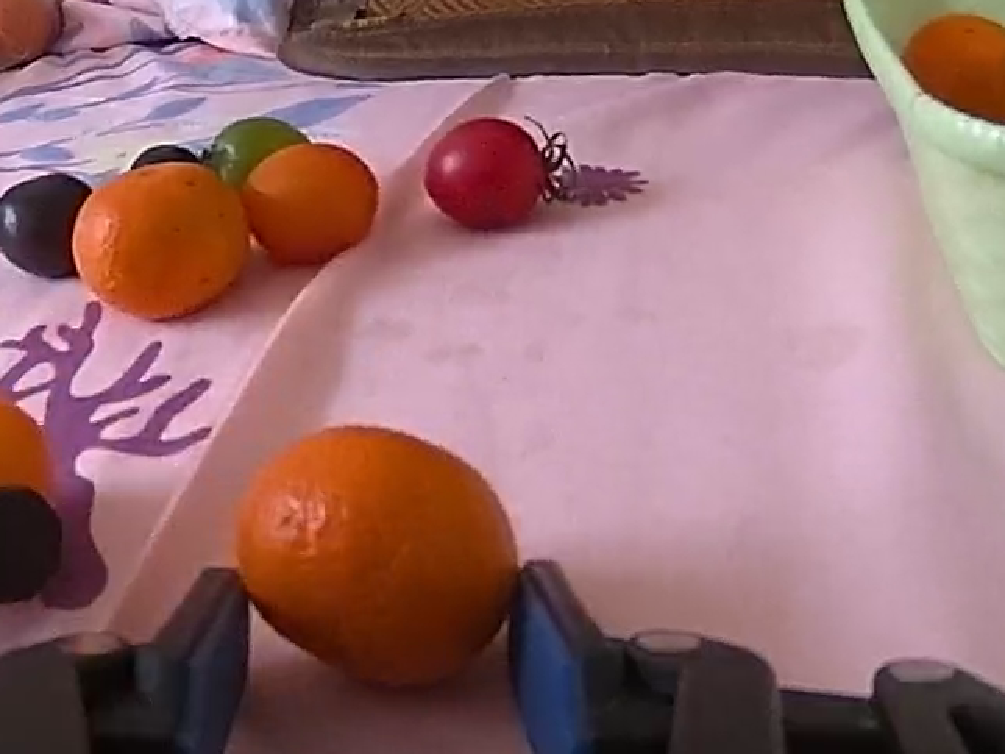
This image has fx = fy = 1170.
| breadth of the red tomato at (490, 166) | 2.9 centimetres. |
| d(the larger orange at (378, 554), the pink cloth at (724, 392)) | 10.2 centimetres. |
| nearer to lens (the pink cloth at (724, 392) / the larger orange at (378, 554)) | The larger orange. |
